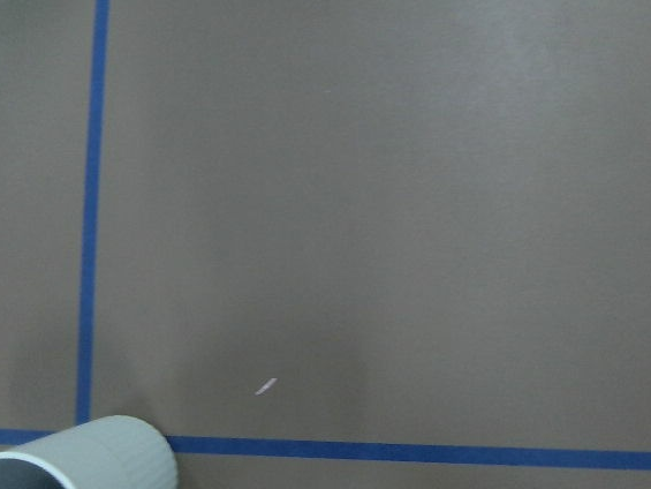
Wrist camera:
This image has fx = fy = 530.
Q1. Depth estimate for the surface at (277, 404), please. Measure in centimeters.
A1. approx. 32 centimeters

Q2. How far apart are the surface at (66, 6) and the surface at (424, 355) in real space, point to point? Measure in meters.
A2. approx. 0.33 meters

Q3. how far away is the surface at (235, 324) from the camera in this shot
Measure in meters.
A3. approx. 0.33 meters

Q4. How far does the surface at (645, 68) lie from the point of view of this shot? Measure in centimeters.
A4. approx. 31 centimeters

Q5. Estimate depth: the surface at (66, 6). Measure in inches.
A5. approx. 15 inches

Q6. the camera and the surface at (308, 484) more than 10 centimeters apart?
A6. yep

